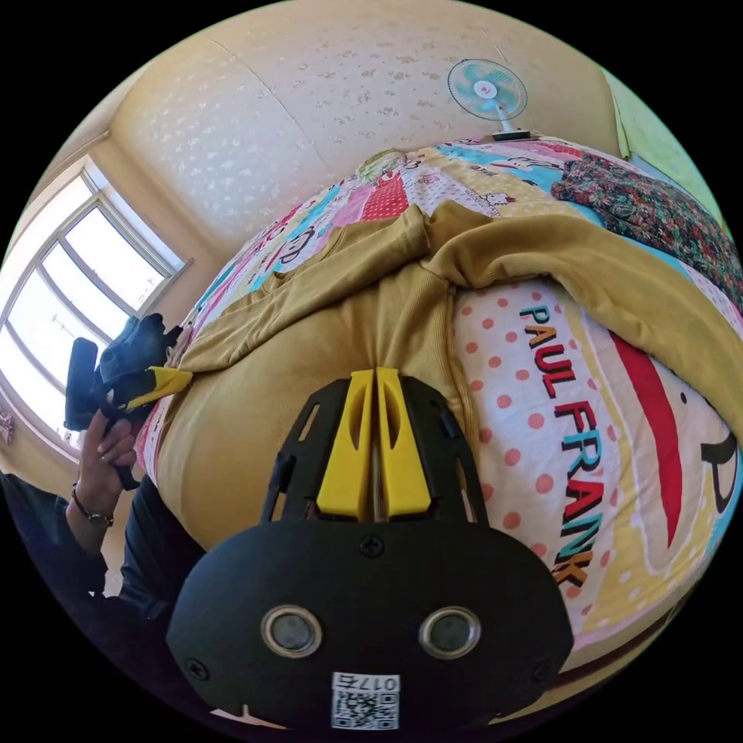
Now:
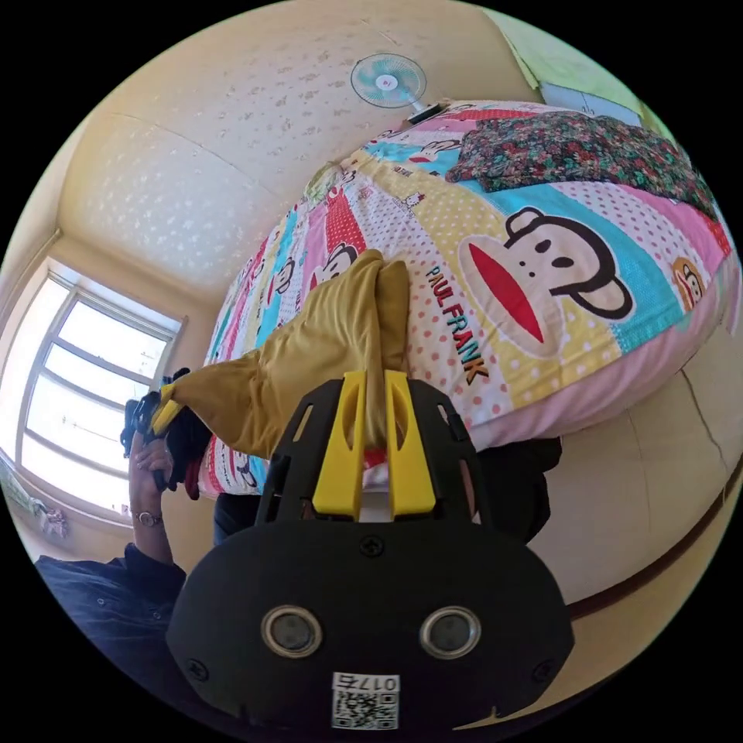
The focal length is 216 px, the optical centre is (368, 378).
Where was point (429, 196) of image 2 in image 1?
[524, 201]
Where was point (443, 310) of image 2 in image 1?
[557, 406]
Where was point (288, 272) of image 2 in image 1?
[302, 241]
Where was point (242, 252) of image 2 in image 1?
[271, 211]
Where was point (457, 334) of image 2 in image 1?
[572, 480]
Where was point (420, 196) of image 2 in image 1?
[509, 199]
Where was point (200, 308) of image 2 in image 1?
[209, 255]
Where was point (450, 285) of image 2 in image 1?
[570, 352]
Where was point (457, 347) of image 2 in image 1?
[565, 511]
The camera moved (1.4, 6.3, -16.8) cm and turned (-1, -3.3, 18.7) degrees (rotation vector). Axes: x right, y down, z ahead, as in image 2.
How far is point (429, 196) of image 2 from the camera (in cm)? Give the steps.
In image 1: (524, 201)
Lens distortion: too large to triangulate
Estimated depth ~ 35.7 cm
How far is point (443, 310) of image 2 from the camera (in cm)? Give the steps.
In image 1: (557, 406)
Lens distortion: too large to triangulate
Estimated depth ~ 25.3 cm
